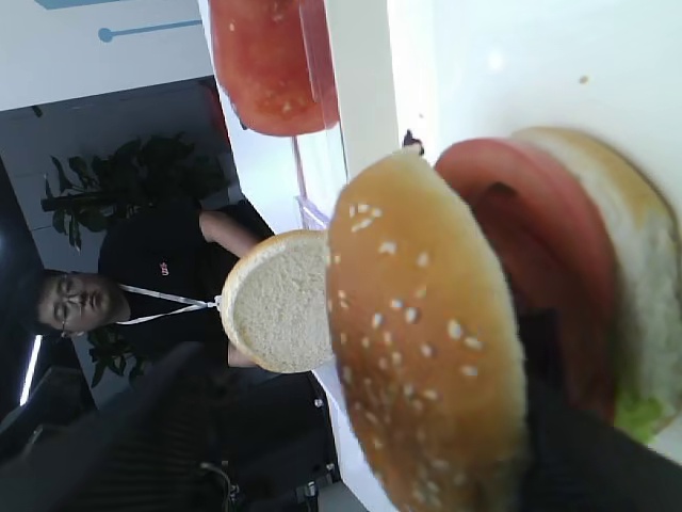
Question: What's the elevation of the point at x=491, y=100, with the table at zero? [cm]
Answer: 0.0

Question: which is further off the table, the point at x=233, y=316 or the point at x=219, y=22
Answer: point at x=233, y=316

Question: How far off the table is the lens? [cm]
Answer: 10.3

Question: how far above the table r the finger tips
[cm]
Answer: 7.8

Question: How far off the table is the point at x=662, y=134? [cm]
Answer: 0.0

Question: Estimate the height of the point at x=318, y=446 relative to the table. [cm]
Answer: 4.2

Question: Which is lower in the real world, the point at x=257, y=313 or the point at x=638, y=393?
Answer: point at x=638, y=393

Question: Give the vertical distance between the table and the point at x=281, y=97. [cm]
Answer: 4.1

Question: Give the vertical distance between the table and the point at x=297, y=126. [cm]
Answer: 3.5

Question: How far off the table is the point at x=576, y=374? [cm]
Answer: 3.0

